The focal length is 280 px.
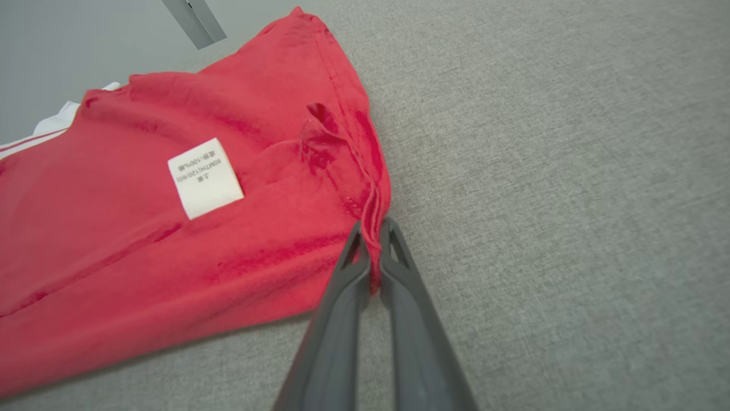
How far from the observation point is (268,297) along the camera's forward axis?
112 millimetres

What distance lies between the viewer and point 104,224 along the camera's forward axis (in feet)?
0.511

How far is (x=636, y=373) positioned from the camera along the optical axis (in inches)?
3.12

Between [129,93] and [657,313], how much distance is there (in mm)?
342

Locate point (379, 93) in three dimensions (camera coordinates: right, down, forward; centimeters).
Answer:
(0.9, -6.7, 17.0)

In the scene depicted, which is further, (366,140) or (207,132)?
(207,132)

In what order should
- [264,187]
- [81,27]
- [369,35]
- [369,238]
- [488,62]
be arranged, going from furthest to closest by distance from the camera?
[81,27] > [369,35] > [488,62] > [264,187] > [369,238]

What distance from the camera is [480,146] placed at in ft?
0.431

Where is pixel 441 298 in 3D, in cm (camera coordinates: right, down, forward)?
(2.8, 3.4, 10.4)

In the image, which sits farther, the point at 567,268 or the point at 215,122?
the point at 215,122

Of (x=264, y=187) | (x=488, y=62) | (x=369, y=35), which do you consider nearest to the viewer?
(x=264, y=187)

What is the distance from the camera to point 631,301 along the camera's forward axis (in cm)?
8.8

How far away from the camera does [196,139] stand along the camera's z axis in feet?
0.569

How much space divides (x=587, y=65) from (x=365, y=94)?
118mm

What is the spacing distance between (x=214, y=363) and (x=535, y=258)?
0.132 metres

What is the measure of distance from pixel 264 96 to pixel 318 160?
78mm

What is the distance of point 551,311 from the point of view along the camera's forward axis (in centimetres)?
9.3

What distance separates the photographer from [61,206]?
0.172 m

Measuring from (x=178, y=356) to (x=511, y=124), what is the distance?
0.182 m

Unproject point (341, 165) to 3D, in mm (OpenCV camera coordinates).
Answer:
(-10, -18, 128)

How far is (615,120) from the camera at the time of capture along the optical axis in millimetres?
122

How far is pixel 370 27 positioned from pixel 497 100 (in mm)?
137

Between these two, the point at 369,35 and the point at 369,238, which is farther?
the point at 369,35
